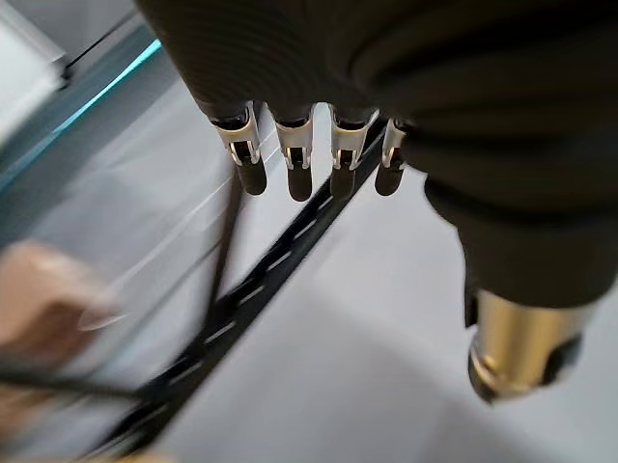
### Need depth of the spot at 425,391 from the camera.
The camera sees the spot at 425,391 at a depth of 535 millimetres.

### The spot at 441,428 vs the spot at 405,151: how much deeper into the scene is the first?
The extra depth of the spot at 441,428 over the spot at 405,151 is 431 millimetres.

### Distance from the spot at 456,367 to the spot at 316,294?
Straight-line distance, the spot at 316,294 to the spot at 456,367: 322 millimetres.

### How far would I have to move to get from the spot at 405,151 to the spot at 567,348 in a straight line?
distance from the spot at 405,151 to the spot at 567,348 is roughly 142 millimetres

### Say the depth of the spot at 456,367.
Measured from the camera, the spot at 456,367 is 543 millimetres away.

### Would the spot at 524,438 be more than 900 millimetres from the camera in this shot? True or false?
False.

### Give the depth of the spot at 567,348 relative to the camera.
The depth at the spot at 567,348 is 140 millimetres.

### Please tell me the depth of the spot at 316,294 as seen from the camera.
In this image, the depth of the spot at 316,294 is roughly 700 millimetres.

